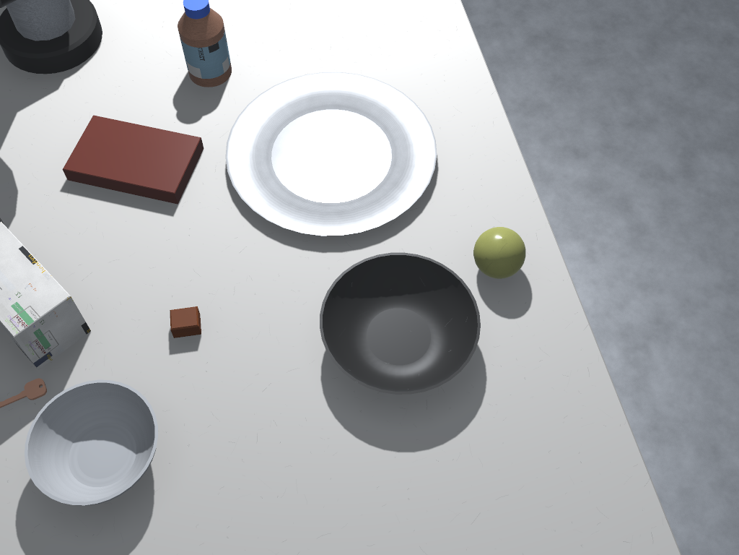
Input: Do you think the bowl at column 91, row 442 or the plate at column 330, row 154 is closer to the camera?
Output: The bowl
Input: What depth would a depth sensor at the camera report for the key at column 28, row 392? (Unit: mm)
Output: 863mm
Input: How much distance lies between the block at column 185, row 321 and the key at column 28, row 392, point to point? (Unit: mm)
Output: 172mm
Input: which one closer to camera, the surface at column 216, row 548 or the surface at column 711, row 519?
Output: The surface at column 216, row 548
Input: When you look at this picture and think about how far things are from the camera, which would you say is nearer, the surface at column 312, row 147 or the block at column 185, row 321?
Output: The block at column 185, row 321
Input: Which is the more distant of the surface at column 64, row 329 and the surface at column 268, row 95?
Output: The surface at column 268, row 95
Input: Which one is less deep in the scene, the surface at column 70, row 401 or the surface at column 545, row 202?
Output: The surface at column 70, row 401
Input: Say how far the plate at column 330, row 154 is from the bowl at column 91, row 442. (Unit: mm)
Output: 432mm
